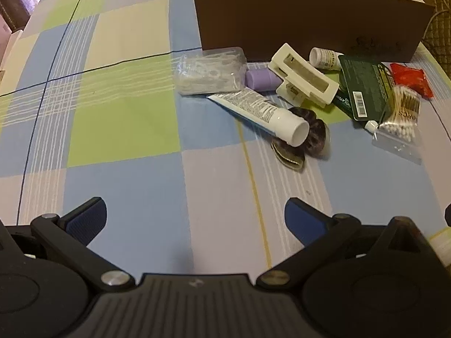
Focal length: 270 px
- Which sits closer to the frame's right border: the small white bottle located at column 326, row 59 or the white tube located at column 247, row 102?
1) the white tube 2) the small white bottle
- 2
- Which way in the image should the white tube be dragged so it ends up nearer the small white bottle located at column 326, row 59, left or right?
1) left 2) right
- 2
